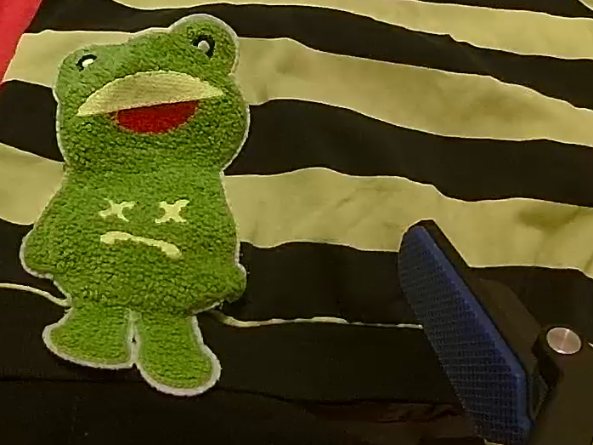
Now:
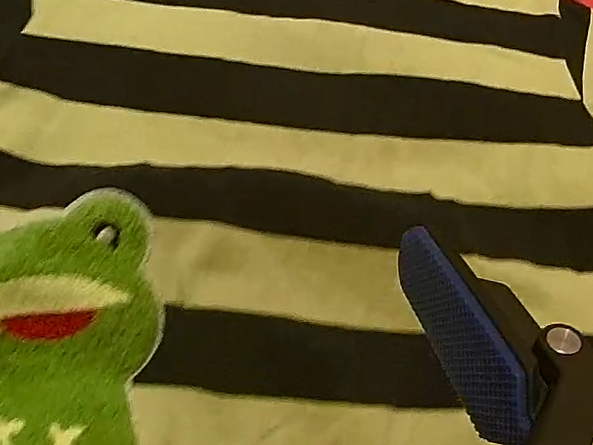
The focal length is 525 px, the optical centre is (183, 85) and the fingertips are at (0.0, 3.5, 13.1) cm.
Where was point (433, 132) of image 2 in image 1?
out of view
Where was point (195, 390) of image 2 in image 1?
[279, 174]
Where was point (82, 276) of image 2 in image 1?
[186, 73]
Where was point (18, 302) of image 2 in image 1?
[132, 95]
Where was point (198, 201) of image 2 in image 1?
[269, 30]
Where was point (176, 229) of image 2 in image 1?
[257, 46]
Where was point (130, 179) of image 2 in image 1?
[216, 11]
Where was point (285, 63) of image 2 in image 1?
out of view
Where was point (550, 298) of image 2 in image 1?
[553, 116]
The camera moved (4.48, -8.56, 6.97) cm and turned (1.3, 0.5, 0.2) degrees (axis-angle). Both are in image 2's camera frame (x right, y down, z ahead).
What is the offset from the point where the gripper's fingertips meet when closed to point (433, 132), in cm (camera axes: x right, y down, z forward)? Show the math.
In image 1: out of view, so can't triangulate
Estimated depth ≈ 28.6 cm
Right of the camera ≈ 14.9 cm
Down from the camera ≈ 2.8 cm
From the fingertips = (right, down, depth) − fingertips = (14.9, 2.8, 28.6) − (0.0, 3.5, 13.1) = (14.9, -0.7, 15.5) cm
Between the fingers? no
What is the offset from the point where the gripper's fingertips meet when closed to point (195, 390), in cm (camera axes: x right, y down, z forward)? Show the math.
In image 1: (279, 174)
Lens distortion: too large to triangulate
Estimated depth ≈ 20.9 cm
Right of the camera ≈ 0.5 cm
Down from the camera ≈ 13.8 cm
From the fingertips = (right, down, depth) − fingertips = (0.5, 13.8, 20.9) − (0.0, 3.5, 13.1) = (0.5, 10.3, 7.8) cm
Between the fingers? no
